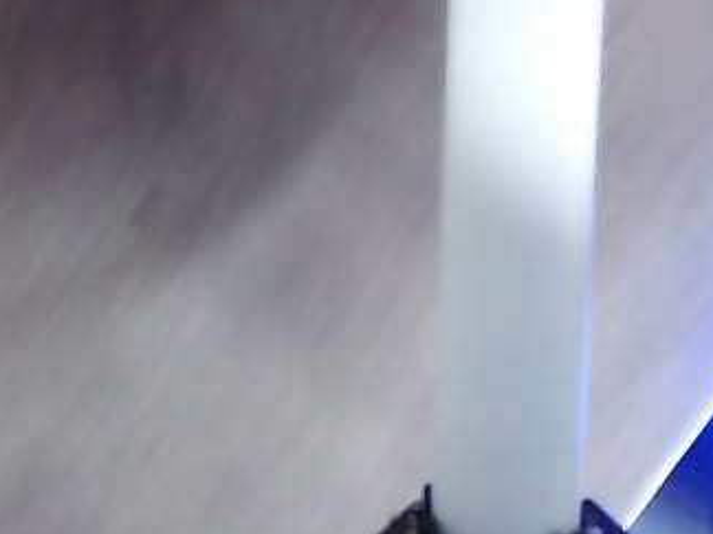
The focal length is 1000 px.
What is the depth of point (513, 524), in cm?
11.1
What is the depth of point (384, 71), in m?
0.244
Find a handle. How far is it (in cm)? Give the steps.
Pixel: (520, 245)
Edge pixels: (444, 328), (587, 334)
Size in pixels = sqrt((587 - 444)**2 + (334 - 328)**2) = 143 px
Physical size ~ 1.6 cm
Depth = focal length * physical size / size in pixels = 1000 * 1.6 / 143 = 11.2 cm
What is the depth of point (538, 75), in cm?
10.8
